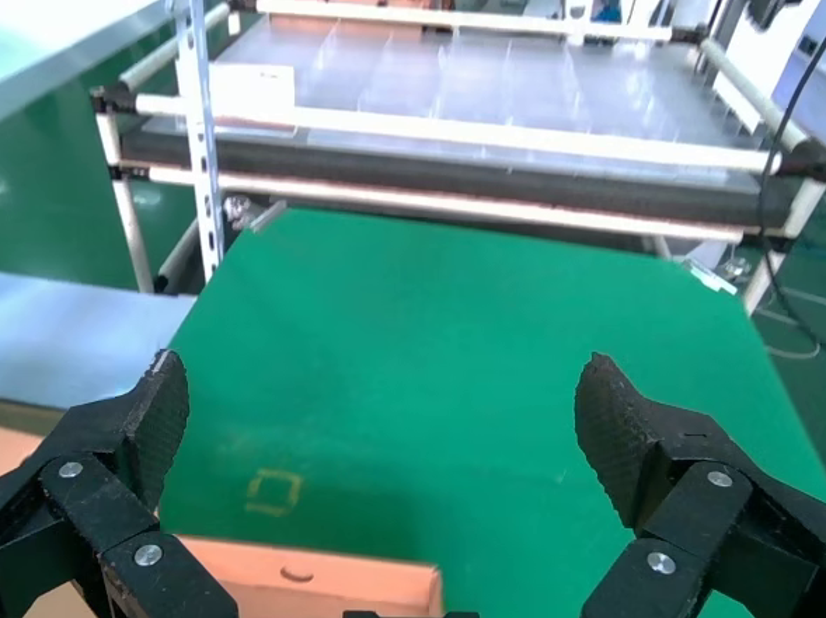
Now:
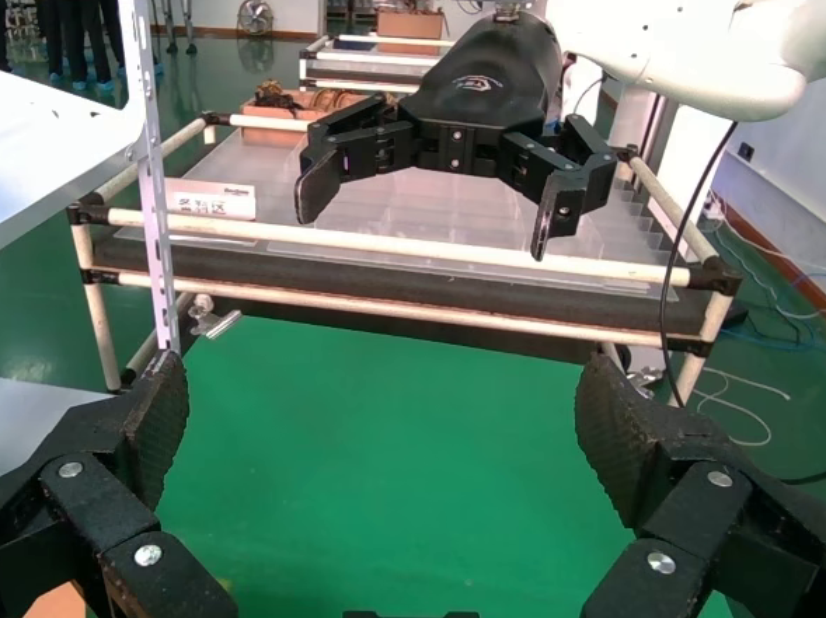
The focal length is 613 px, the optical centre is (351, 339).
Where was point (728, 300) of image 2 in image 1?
[822, 188]
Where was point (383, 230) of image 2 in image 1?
[434, 117]
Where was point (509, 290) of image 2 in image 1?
[572, 182]
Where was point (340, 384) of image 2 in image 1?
[401, 276]
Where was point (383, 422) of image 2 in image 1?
[451, 315]
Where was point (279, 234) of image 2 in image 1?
[321, 121]
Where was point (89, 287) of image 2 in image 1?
[117, 185]
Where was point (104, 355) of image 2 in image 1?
[136, 258]
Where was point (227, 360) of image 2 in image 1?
[272, 256]
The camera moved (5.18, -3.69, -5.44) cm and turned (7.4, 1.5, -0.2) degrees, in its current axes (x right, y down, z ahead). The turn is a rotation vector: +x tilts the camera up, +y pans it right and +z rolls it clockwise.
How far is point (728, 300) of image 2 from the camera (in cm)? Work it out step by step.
Match in image 1: (822, 188)
Lens distortion: small
With the camera's turn undone = (822, 188) rotated by (-7.4, -1.5, 0.2) degrees = (787, 273)
Shift in x = 787 − 728 = 59 px
Pixels from centre = 787 − 351 = 436 px
Depth = (focal length × move right − pixels from centre × move ahead) / shift = (613 × 5.18 − 436 × (-5.44)) / 59 = (3175.34 − (-2371.84)) / 59 = 5547.18 / 59 = 94.0 cm
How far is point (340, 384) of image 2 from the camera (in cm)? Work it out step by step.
Match in image 1: (401, 276)
Lens distortion: small
With the camera's turn undone = (401, 276) rotated by (-7.4, -1.5, 0.2) degrees = (385, 356)
Shift in x = 385 − 340 = 45 px
Pixels from centre = 385 − 351 = 34 px
Depth = (focal length × move right − pixels from centre × move ahead) / shift = (613 × 5.18 − 34 × (-5.44)) / 45 = (3175.34 − (-184.96)) / 45 = 3360.3 / 45 = 74.7 cm
